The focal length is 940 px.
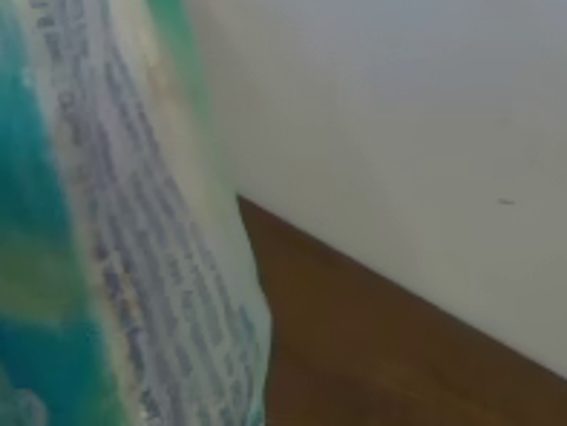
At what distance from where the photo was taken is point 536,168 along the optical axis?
23.5 centimetres

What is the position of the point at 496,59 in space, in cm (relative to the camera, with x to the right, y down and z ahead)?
(4.4, -3.3, 20.5)

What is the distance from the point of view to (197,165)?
0.08 metres

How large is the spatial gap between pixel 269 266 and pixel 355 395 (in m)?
0.04

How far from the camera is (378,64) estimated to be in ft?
0.69

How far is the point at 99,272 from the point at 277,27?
142 millimetres

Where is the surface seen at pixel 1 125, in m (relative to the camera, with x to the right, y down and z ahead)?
(-0.020, -0.006, 0.065)

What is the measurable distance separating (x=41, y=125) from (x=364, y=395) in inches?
8.50

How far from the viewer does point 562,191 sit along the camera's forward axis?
0.24 m

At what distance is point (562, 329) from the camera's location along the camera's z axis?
302 millimetres

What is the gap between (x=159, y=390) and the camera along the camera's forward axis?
7.4cm

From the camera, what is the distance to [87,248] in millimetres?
69

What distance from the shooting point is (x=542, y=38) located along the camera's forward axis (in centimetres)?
19.9

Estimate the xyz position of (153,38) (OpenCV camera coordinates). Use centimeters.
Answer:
(-1.1, -1.5, 7.8)

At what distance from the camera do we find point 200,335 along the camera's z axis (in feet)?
0.26
